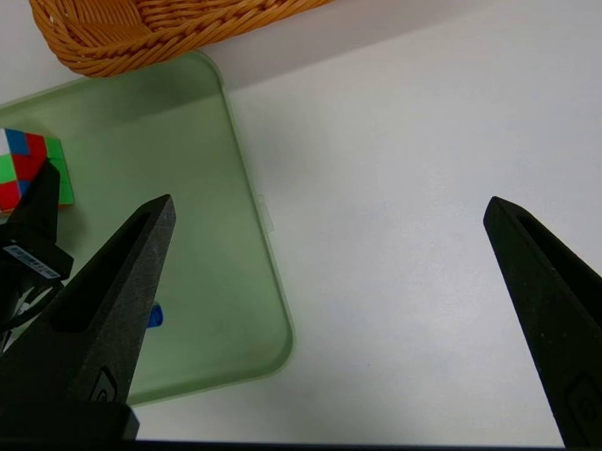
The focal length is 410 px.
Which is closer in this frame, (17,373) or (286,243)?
(17,373)

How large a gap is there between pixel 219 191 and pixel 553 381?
28.1 cm

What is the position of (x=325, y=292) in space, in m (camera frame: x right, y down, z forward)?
(0.019, 0.055, 0.332)

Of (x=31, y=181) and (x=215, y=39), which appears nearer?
(x=215, y=39)

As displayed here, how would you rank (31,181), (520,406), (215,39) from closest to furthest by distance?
1. (215,39)
2. (31,181)
3. (520,406)

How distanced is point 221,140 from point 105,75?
101 mm

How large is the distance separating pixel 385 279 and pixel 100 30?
27.0 centimetres

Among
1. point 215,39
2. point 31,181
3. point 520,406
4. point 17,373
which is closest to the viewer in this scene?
point 17,373

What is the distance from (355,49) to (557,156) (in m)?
0.174

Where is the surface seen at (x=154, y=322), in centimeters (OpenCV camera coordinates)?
(-12.0, 8.0, 33.1)

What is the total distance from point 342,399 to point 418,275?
0.122m

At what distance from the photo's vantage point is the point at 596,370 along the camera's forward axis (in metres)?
0.067

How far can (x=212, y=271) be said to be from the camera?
13.18 inches

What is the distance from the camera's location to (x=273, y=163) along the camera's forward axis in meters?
0.326

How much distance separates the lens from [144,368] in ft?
1.134

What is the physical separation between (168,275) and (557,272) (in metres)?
0.304

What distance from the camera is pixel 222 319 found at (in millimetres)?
338

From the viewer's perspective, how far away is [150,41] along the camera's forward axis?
23.6cm

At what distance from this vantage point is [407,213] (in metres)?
0.322

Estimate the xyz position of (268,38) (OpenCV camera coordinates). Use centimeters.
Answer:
(-2.6, -14.6, 31.8)

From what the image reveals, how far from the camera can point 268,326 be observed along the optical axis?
1.102 feet

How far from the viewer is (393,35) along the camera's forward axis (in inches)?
12.28
